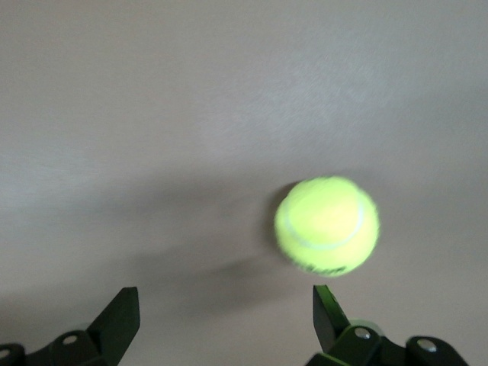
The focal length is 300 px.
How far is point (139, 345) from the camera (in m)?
0.251
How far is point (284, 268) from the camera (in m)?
0.242
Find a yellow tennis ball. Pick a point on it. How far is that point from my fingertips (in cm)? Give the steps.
Where the fingertips would meet: at (226, 291), depth ≈ 16.4 cm
Yellow tennis ball: at (325, 219), depth ≈ 17.9 cm
Ahead = object depth - fingertip depth = 17.9 - 16.4 = 1.5 cm
Right of the fingertips ≈ 5.9 cm
Down from the fingertips ≈ -3.8 cm
Straight-line distance = √(ahead² + right² + down²) = √(1.5² + 5.9² + (-3.8)²) = 7.2 cm
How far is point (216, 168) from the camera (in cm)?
23.2
